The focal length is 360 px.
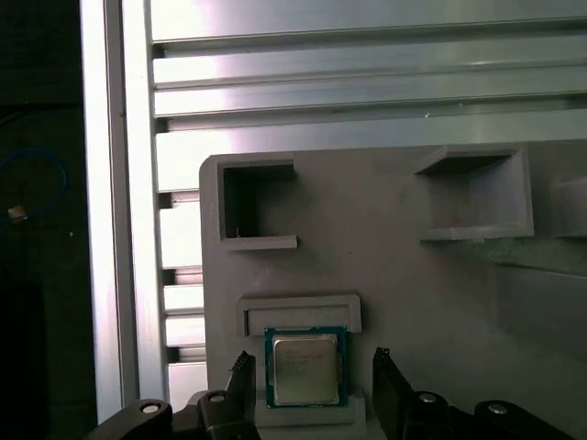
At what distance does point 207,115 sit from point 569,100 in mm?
193

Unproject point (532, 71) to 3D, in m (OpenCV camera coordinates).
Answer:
(0.127, -0.081, 0.190)

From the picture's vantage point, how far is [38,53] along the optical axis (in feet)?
3.46

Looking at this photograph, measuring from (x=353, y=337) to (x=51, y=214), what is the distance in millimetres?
1135

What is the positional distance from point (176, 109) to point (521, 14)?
190mm

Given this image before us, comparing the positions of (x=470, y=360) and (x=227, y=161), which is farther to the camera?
(x=470, y=360)

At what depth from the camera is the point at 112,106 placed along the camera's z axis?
191 mm

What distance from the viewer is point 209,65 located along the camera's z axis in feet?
0.63

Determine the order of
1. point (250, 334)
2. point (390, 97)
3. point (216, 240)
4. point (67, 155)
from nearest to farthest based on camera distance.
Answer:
point (216, 240) < point (250, 334) < point (390, 97) < point (67, 155)

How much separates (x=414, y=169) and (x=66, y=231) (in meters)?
1.12

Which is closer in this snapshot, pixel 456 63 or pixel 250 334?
pixel 250 334

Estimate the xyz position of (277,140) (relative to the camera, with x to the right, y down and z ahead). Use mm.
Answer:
(-9, -44, 189)

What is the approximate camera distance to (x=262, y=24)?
191mm

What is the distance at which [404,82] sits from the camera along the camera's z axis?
0.19 meters

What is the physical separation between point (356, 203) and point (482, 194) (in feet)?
0.19

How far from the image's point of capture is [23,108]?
92.0 cm

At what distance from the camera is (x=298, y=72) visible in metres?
0.19

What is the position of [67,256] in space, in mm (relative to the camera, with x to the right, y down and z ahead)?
(-653, 92, 1037)

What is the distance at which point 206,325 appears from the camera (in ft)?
0.59

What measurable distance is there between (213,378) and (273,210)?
88mm

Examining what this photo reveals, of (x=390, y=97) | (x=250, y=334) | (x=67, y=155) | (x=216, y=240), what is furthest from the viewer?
(x=67, y=155)

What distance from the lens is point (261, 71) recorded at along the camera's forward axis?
0.19 metres

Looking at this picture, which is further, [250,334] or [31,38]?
[31,38]
